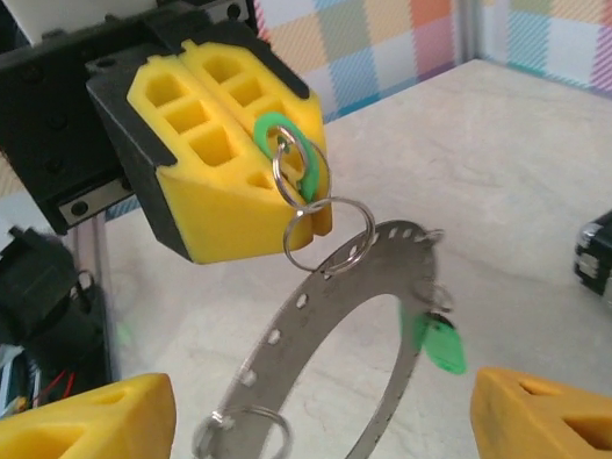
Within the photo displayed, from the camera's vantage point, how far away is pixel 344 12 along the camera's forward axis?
74.9 cm

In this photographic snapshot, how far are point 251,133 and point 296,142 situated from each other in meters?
0.02

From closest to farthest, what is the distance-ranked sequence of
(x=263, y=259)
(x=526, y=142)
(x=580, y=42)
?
(x=263, y=259) → (x=526, y=142) → (x=580, y=42)

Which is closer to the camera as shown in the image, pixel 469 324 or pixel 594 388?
pixel 594 388

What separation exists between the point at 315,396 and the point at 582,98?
0.56 m

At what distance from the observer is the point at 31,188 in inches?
5.70

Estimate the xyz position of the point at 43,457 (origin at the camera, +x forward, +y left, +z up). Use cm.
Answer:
(7.5, 4.3, -3.7)

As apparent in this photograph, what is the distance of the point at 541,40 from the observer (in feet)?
2.38

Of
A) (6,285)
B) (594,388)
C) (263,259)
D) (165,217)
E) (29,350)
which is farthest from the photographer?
(263,259)

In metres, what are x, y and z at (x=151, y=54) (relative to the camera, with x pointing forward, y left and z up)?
(0.132, 0.045, 0.051)

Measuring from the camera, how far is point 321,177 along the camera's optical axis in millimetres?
113

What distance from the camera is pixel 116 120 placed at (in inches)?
4.52

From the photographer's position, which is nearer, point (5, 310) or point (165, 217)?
point (165, 217)

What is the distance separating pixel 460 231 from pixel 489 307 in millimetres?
108

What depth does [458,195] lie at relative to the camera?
0.54 meters

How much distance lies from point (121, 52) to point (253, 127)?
50 millimetres

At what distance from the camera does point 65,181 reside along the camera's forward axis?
5.95 inches

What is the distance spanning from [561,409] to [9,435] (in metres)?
0.09

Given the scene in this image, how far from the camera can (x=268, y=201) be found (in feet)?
0.36

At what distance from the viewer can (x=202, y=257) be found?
5.01 inches

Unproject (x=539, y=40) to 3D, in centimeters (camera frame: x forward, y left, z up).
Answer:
(73.0, -38.2, 30.9)

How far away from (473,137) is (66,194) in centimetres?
57.9
